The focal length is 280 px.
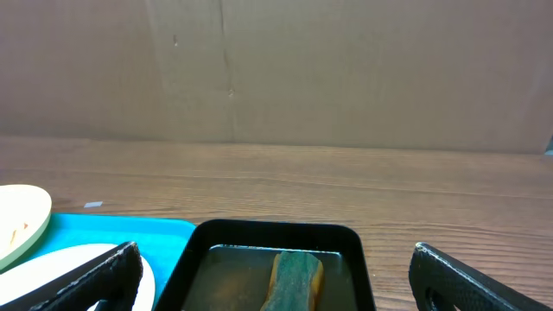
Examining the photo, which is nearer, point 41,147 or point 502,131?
point 502,131

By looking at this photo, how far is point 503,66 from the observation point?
506mm

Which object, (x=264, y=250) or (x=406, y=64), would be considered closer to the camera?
(x=264, y=250)

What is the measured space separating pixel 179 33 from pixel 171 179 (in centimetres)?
28.9

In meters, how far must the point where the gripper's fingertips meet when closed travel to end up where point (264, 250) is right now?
0.26

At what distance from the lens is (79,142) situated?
67.5cm

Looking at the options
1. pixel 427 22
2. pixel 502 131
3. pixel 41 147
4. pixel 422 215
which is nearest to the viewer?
pixel 422 215

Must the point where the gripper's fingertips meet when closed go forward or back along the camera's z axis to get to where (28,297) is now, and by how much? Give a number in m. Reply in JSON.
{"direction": "back", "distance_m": 0.036}

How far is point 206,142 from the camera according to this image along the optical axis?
66.1cm

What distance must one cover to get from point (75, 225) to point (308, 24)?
498 mm

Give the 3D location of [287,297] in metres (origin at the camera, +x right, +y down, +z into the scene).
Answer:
(0.012, 0.131, 0.254)

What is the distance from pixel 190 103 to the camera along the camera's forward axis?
0.62m

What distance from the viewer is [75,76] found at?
0.63 meters

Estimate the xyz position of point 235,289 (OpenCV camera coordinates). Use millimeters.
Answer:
(-40, 142, 292)

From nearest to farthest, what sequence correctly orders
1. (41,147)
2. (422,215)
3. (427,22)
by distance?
1. (422,215)
2. (427,22)
3. (41,147)

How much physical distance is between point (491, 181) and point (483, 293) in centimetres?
52.8

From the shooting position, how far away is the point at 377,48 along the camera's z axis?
521 millimetres

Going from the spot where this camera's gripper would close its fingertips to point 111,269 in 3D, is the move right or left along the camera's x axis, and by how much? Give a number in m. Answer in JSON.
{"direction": "left", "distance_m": 0.046}

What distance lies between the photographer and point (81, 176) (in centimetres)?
52.5

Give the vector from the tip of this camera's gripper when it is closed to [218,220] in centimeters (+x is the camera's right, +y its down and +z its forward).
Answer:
(-6.6, 4.4, 23.9)

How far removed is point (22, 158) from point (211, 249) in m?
0.55

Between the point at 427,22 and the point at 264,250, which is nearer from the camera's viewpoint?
the point at 264,250

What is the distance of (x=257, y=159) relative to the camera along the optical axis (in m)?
0.58

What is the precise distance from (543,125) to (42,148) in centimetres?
107.9

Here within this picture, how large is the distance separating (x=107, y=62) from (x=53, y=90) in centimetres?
17.5

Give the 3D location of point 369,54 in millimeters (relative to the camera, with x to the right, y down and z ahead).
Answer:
(180, -188, 528)

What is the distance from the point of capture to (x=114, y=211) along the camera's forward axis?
42.5 cm
